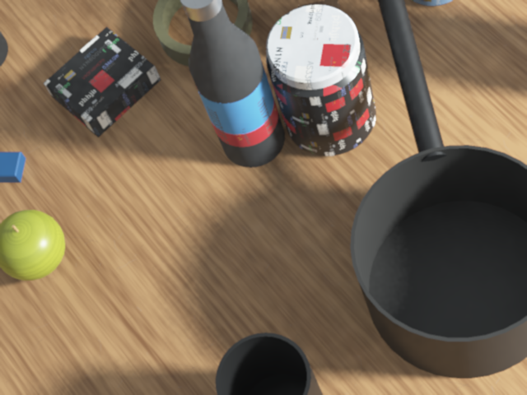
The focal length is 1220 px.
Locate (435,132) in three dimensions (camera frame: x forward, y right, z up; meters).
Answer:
(1.001, 0.141, 0.053)

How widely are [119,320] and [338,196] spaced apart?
0.225m

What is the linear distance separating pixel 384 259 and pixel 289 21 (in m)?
0.221

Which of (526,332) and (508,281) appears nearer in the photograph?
(526,332)

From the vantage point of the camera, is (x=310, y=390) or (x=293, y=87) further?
(x=293, y=87)

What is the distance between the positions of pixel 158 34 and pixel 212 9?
10.03 inches

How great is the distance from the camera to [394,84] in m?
1.141

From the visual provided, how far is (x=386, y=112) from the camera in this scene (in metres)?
1.129

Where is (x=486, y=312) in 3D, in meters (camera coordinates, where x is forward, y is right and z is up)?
(1.020, 0.187, -0.096)

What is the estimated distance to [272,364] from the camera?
1.005 m

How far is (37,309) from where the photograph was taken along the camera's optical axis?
1.101 m

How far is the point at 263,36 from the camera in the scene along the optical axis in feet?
3.912

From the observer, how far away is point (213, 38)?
0.968 metres

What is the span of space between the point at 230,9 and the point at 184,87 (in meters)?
0.098

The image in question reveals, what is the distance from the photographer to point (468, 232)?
1.055 m

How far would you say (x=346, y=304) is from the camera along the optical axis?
1050mm
